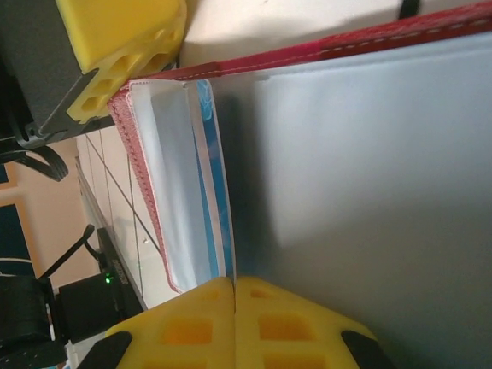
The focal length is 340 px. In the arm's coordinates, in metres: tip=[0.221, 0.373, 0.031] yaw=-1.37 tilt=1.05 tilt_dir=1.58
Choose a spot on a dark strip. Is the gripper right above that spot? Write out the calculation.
Dark strip: pixel (409, 9)
Spot straight below the gripper: (282, 277)
Gap right in the picture ≈ 0.030 m
Gap up in the picture ≈ 0.069 m
Picture right, in the arm's axes = (cos(yaw), sin(yaw)) = (cos(-1.37), sin(-1.37)) = (0.199, -0.980)
Picture up, in the arm's axes = (-sin(yaw), cos(yaw)) = (0.980, 0.199)
Move = gap right · picture right + gap up · picture up = 0.030 · (0.199, -0.980) + 0.069 · (0.980, 0.199) = (0.074, -0.016) m
Goal = tip + move = (0.221, 0.373) + (0.074, -0.016) = (0.295, 0.357) m
Distance to move = √(0.074² + (-0.016)²) = 0.076 m
Lined up (within 0.02 m)? 0.076 ≥ 0.02, so no
